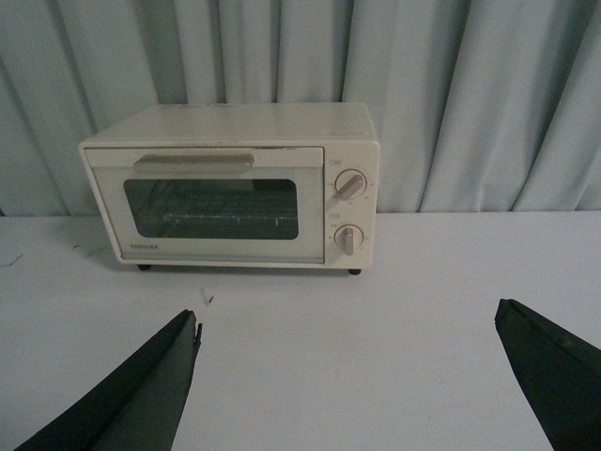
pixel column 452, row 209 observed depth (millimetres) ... 611
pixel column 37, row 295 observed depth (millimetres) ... 506
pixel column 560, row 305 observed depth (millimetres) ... 463
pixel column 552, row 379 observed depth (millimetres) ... 80
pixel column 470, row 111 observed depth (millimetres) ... 516
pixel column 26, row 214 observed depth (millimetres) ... 633
